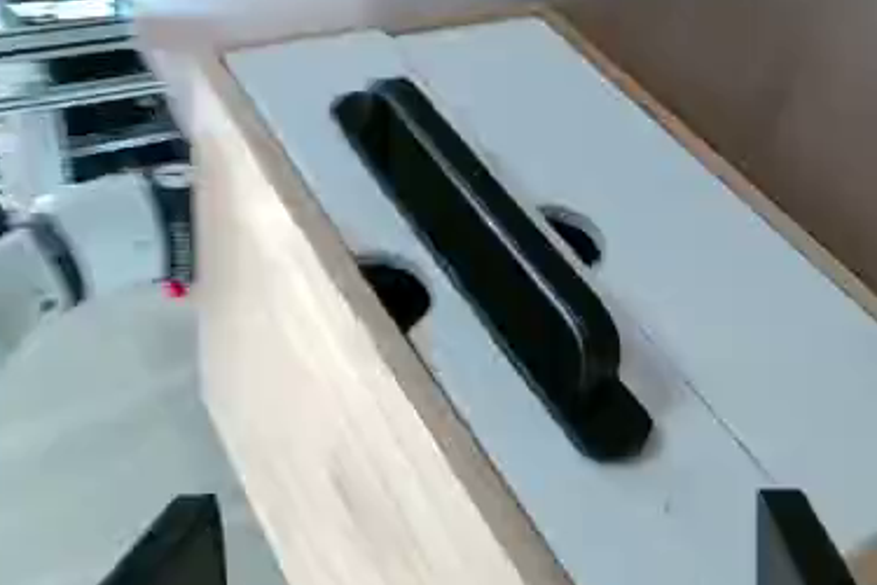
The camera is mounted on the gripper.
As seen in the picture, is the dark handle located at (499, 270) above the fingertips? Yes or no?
Yes
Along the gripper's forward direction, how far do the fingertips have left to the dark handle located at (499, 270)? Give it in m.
0.165
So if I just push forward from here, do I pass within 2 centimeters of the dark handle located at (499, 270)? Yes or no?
Yes
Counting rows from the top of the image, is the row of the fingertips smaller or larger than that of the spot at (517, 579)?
Smaller
